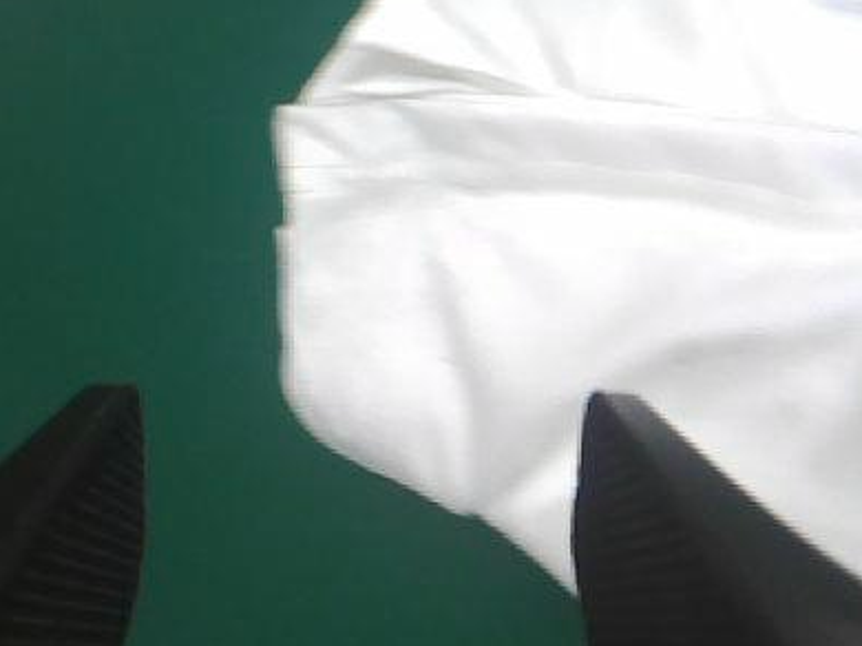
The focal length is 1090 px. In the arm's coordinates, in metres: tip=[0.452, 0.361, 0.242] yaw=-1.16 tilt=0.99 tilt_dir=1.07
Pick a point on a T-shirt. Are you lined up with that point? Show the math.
T-shirt: at (703, 189)
Going straight down, the gripper lands at: (833, 532)
Error right in the image: about -0.017 m
Error up in the image: about 0.076 m
Image right, in the arm's axes = (cos(yaw), sin(yaw)) = (cos(-1.16), sin(-1.16)) = (0.399, -0.917)
Image up, in the arm's axes = (-sin(yaw), cos(yaw)) = (0.917, 0.399)
Move = error right * image right + error up * image up = -0.017 * (0.399, -0.917) + 0.076 * (0.917, 0.399) = (0.063, 0.046) m
Goal = tip + move = (0.452, 0.361) + (0.063, 0.046) = (0.515, 0.407) m
Distance to move = sqrt(0.063^2 + 0.046^2) = 0.078 m
Lined up (within 0.02 m)? 0.078 >= 0.02, so no
